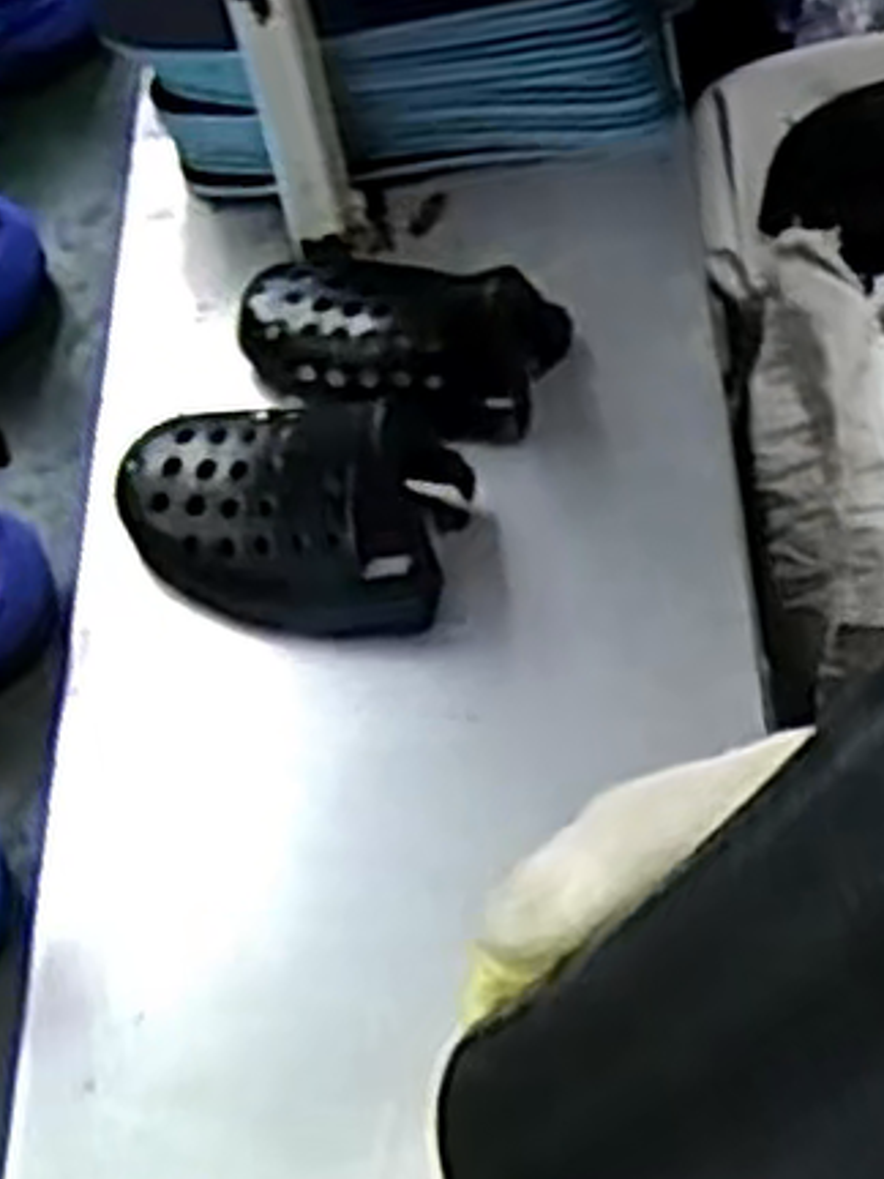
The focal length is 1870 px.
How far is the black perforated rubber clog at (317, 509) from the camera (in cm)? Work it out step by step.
Edges: (115, 507), (476, 507)
Real size ≈ 12.5 cm
Size in the image = 476 - 115 = 361 px
Distance = focal length · real size / size in the image = 1870 · 12.5 / 361 = 64.8 cm
